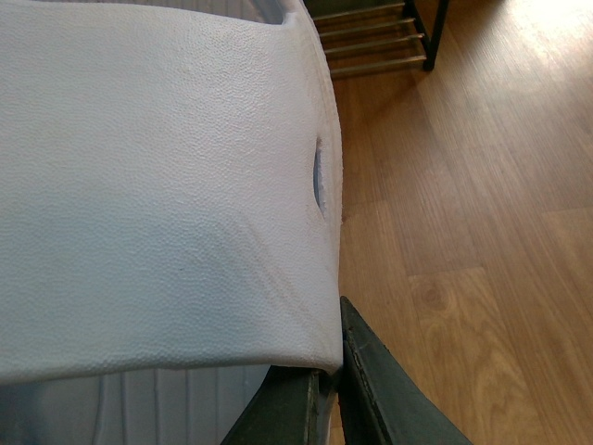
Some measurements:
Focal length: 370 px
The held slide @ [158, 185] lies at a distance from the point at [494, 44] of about 35.1 in.
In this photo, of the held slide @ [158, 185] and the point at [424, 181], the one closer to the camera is the held slide @ [158, 185].
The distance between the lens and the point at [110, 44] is 2.8 in.
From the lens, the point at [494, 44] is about 29.5 in away.
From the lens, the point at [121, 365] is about 2.2 in away.
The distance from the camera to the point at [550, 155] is 23.4 in.
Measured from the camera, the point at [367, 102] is 27.8 in away.
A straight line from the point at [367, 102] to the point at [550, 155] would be 12.7 in long.
